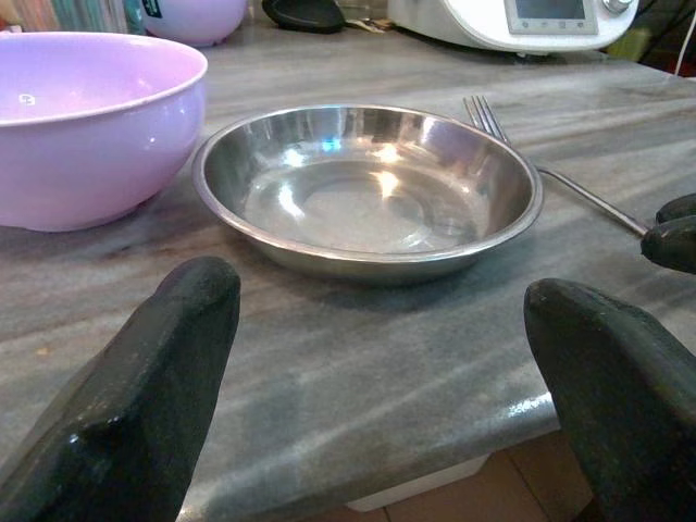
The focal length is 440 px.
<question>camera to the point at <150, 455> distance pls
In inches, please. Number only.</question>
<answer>2.4</answer>
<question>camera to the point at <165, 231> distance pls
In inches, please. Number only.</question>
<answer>7.8</answer>
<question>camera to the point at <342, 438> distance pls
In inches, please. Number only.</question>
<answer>4.9</answer>
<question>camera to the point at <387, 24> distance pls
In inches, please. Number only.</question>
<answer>24.6</answer>
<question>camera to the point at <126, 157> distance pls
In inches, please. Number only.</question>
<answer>6.5</answer>
